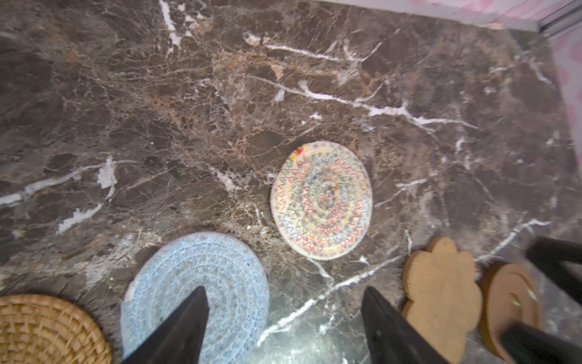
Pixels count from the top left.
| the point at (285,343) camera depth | 18 cm |
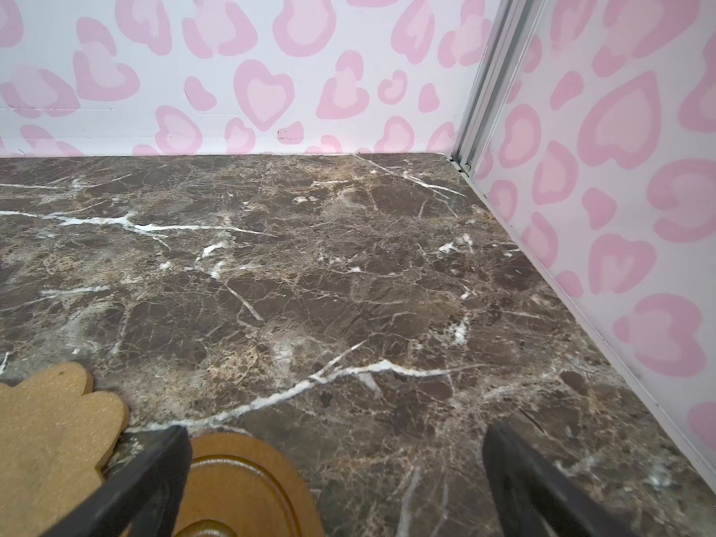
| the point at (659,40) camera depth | 26 cm |
